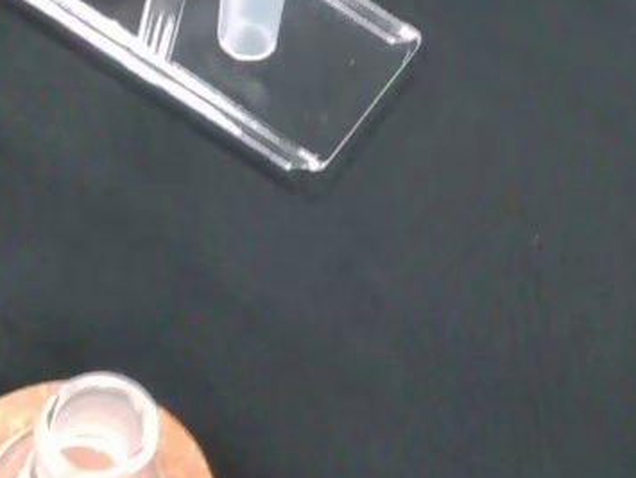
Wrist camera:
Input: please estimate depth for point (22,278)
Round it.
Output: Roughly 36 centimeters from the viewpoint.
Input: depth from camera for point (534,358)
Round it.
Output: Approximately 41 centimeters.
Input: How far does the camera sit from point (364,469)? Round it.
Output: About 36 centimeters from the camera.
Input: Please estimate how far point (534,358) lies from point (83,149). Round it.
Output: I get 18 centimeters.
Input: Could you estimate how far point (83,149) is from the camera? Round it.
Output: Close to 40 centimeters.
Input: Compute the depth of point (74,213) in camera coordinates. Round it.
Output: Approximately 38 centimeters.
